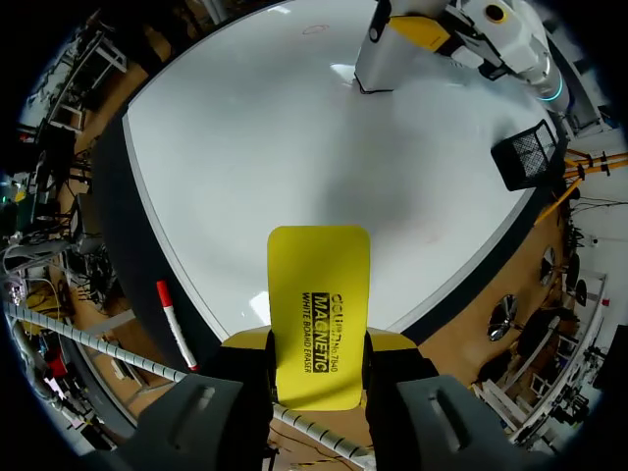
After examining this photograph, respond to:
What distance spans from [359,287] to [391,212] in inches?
5.73

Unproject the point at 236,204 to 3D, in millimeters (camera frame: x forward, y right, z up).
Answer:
(216, -92, 40)

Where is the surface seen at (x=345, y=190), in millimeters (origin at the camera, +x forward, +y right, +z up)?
(214, 28, 52)

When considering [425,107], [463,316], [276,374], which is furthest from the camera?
[463,316]

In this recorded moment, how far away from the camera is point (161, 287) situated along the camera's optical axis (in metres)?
0.218

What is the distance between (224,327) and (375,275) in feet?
0.635

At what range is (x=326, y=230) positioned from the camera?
93 millimetres

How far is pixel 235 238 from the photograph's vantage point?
0.218 m

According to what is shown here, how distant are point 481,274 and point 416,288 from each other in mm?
111

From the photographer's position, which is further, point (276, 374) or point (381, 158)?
point (381, 158)

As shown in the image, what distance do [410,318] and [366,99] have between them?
27.4 centimetres

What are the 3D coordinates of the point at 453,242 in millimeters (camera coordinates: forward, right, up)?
(216, 165, -3)

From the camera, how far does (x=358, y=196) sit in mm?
214

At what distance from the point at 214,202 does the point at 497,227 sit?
37.6 centimetres

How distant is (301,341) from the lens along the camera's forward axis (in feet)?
0.299

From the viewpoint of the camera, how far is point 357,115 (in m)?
0.209

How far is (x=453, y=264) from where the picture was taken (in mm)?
218

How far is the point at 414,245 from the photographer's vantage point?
8.52 inches

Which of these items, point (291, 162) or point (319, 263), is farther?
point (291, 162)

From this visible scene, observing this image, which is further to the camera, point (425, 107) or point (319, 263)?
point (425, 107)

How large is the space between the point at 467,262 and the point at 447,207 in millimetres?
78

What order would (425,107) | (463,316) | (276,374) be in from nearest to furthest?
(276,374), (425,107), (463,316)

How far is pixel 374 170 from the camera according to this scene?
21.3 cm
